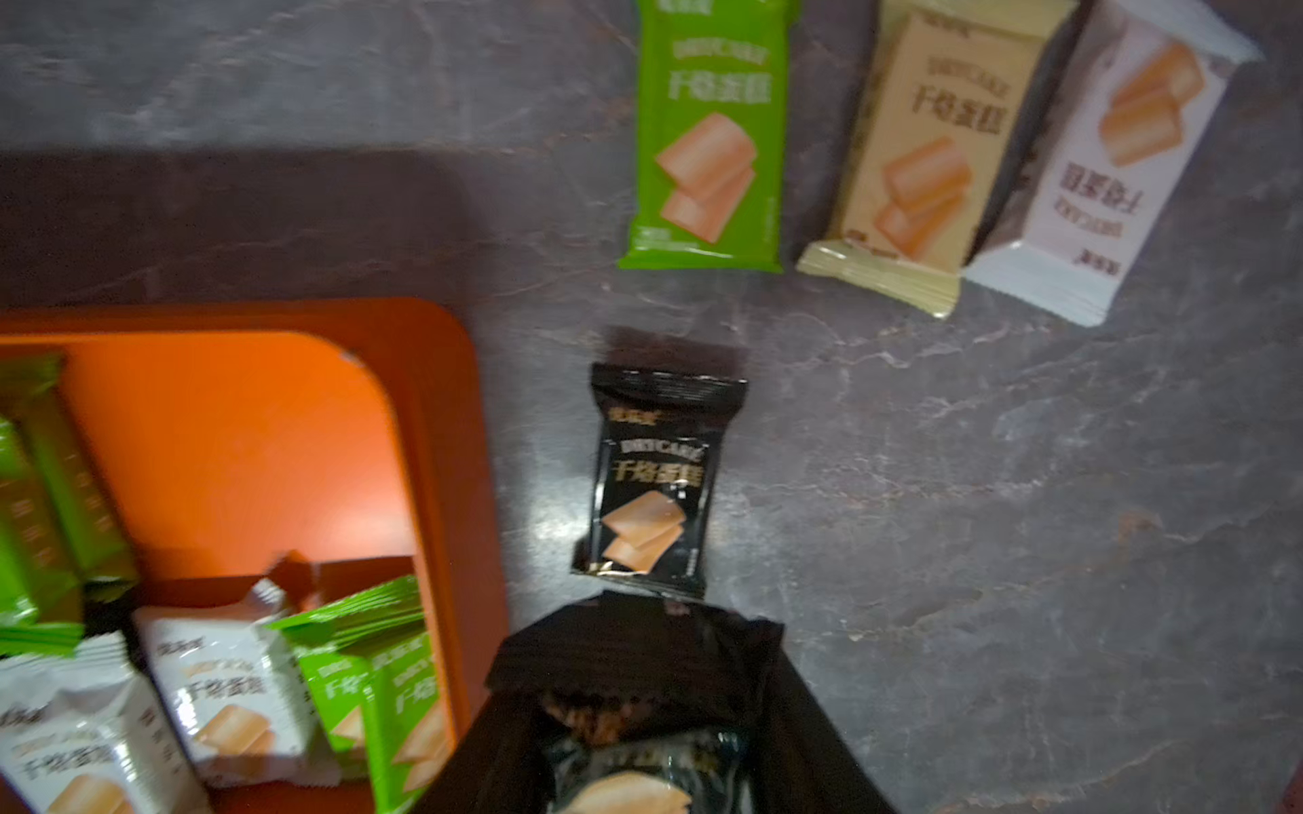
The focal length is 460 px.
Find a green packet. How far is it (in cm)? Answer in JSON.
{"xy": [712, 72], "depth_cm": 13.0}
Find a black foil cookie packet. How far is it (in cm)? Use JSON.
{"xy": [667, 414], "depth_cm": 15.5}
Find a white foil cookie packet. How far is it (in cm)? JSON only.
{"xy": [228, 676], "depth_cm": 17.0}
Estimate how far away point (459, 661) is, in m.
0.13
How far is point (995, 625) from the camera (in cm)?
20.6
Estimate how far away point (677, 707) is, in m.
0.07
